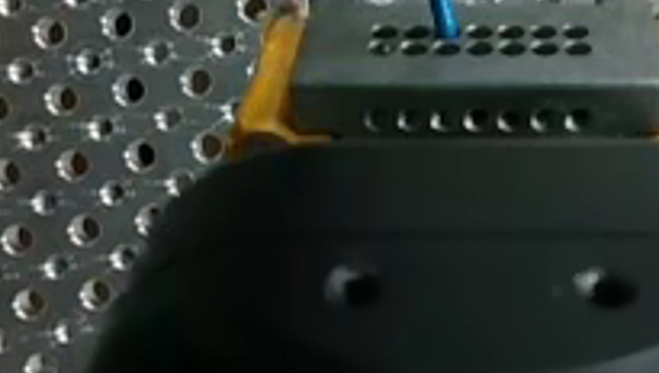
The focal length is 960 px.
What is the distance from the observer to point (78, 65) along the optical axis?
0.986ft

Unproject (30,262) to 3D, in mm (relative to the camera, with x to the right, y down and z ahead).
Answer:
(-90, 23, 307)

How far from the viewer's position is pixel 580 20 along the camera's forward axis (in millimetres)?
126

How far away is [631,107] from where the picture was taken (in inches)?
4.55

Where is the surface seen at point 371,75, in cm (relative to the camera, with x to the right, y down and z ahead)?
(0.5, -1.4, 11.9)

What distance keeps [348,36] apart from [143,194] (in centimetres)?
18.6

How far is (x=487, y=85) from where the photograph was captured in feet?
0.381

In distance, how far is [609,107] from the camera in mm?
116

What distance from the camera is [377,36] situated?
127 millimetres

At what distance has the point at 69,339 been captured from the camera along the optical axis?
0.308 metres

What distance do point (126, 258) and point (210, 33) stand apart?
73 millimetres

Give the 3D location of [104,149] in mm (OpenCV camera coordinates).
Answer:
(-67, -11, 302)

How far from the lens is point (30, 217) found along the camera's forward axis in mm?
305

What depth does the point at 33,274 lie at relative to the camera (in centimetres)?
30.7
